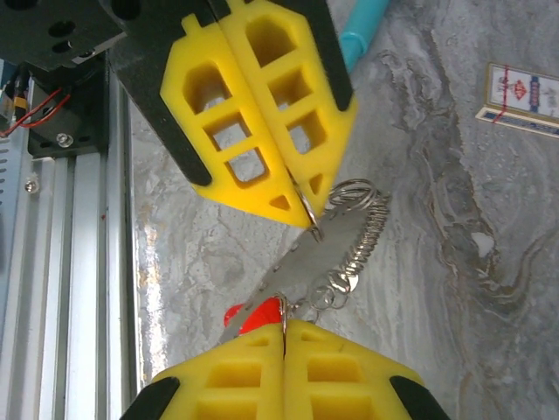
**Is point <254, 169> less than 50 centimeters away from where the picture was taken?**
Yep

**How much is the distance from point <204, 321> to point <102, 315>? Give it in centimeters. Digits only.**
8

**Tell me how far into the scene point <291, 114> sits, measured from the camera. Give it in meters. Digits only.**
0.09

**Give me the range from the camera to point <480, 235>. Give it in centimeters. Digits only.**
29

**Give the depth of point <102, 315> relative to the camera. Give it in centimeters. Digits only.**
27

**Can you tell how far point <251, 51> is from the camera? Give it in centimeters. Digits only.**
8

